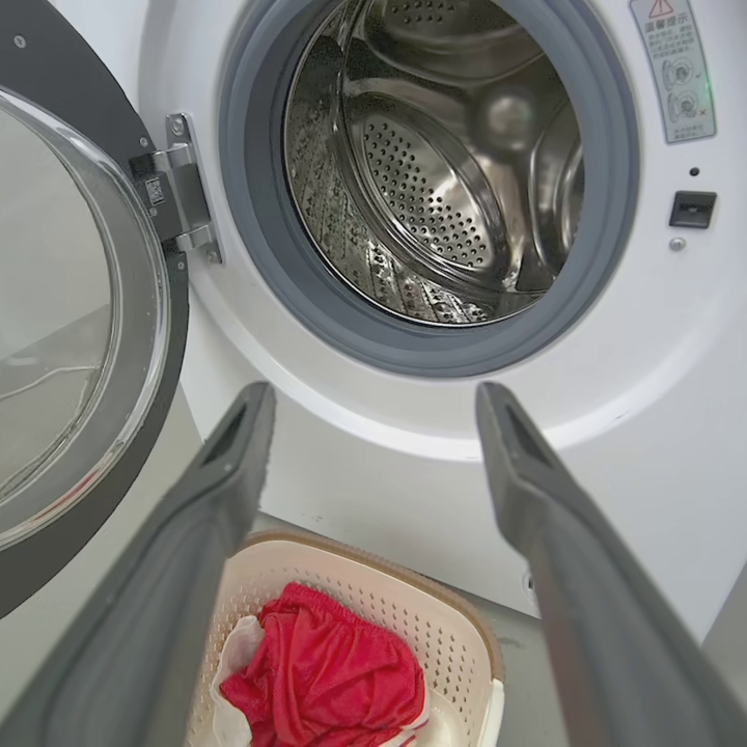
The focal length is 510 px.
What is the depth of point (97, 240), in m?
0.430
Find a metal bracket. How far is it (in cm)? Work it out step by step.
Location: (168, 183)
Edge pixels: (142, 201), (203, 187)
Size in pixels = sqrt((203 - 142)^2 + (201 - 187)^2) = 63 px
Physical size ≈ 6.0 cm
Distance = focal length * physical size / size in pixels = 510 * 6.0 / 63 = 48.6 cm
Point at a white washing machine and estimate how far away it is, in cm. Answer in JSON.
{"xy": [556, 198], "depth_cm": 70.8}
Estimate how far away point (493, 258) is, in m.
0.804
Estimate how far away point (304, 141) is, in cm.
71.8
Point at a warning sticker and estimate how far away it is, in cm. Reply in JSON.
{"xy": [681, 112], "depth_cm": 29.2}
